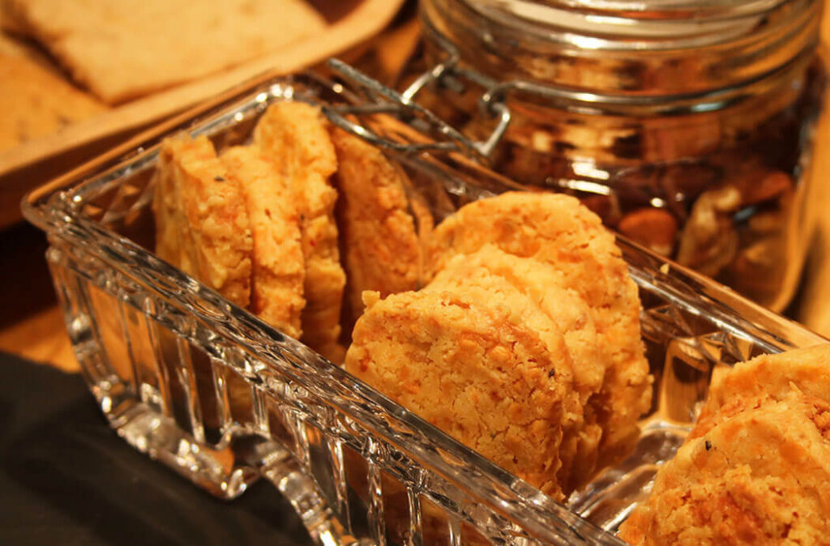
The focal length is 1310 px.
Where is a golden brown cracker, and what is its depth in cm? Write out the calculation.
Position in the image: (580, 274)
Opposite edges: (503, 194), (648, 408)
Size in pixels = √((648 − 503)² + (408 − 194)²) = 258 px
Real size ≈ 5.6 cm
Depth = focal length × real size / size in pixels = 1310 × 5.6 / 258 = 28.4 cm
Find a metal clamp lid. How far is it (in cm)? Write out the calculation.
Position in the image: (418, 112)
Opposite edges: (325, 107), (510, 118)
Size in pixels = √((510 − 325)² + (118 − 107)²) = 185 px
Real size ≈ 4.6 cm
Depth = focal length × real size / size in pixels = 1310 × 4.6 / 185 = 32.6 cm
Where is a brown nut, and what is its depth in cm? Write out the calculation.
Position in the image: (711, 232)
Opposite edges: (699, 270), (725, 185)
Size in pixels = √((725 − 699)² + (270 − 185)²) = 89 px
Real size ≈ 2.2 cm
Depth = focal length × real size / size in pixels = 1310 × 2.2 / 89 = 32.4 cm
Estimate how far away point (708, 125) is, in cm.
33.3
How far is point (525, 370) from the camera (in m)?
0.25
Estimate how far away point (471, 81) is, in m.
0.34
